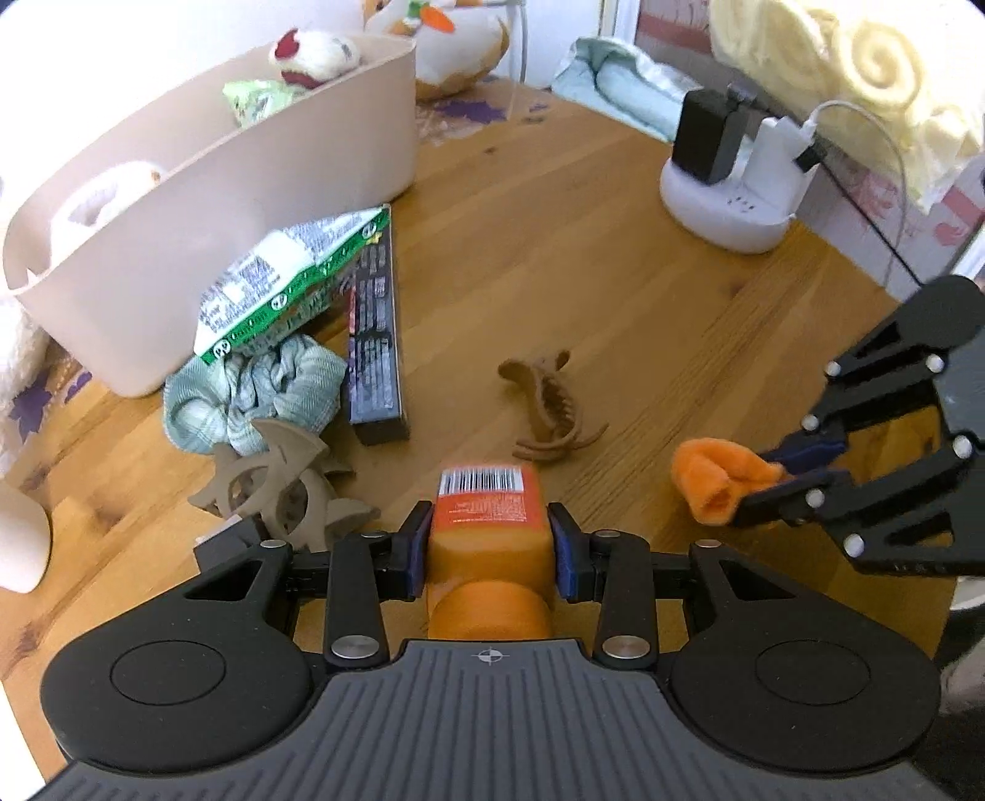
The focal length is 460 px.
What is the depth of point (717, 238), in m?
0.284
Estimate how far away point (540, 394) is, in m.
0.209
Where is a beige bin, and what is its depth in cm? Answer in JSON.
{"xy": [185, 204], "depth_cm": 15.9}
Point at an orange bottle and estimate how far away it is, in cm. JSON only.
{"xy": [487, 512], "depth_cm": 12.4}
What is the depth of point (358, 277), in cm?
23.5
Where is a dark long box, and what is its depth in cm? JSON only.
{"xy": [376, 333], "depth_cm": 21.6}
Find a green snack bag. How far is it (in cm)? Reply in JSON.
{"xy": [277, 284], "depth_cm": 17.4}
